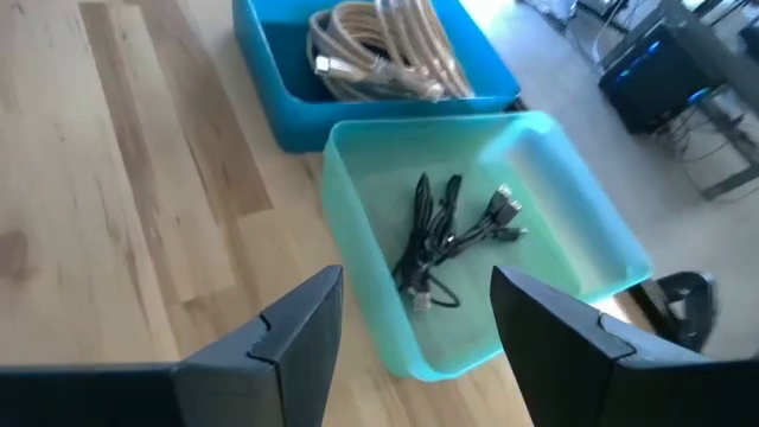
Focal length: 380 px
- the teal bin located at (357, 202) lateral offset from jaws (mm; count right as positive): -29
- the teal bin located at (357, 202) offset from the jaw tips along pointing direction (mm): 140
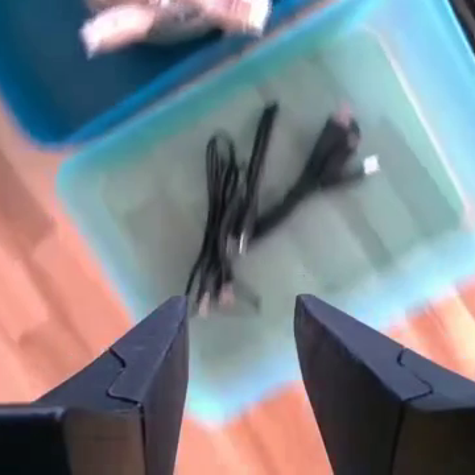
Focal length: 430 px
- the teal bin located at (463, 198) lateral offset from jaws (mm; use signs: + is right): 180
- the teal bin located at (463, 198) offset from the jaw tips along pointing direction (mm): 210
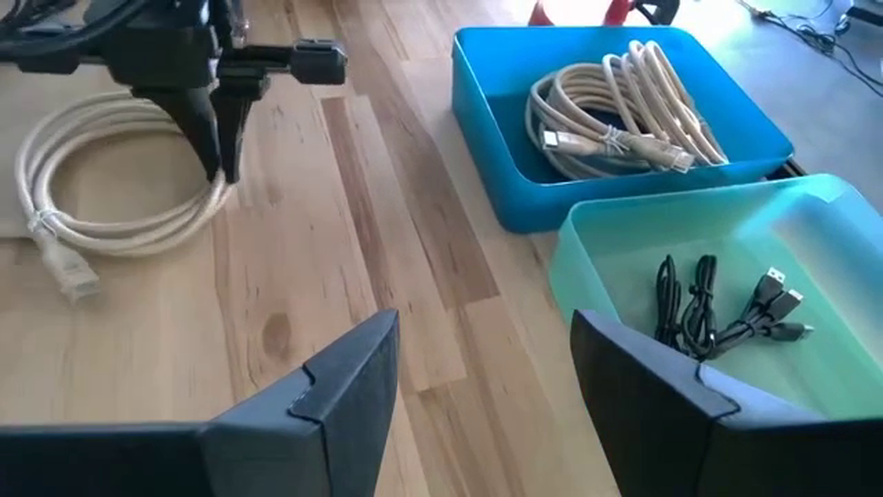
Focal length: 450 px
- the coil located at (97, 207) lateral offset from jaws (mm; positive means right): -260
- the coil located at (97, 207) offset from the jaw tips along pointing direction (mm): 207
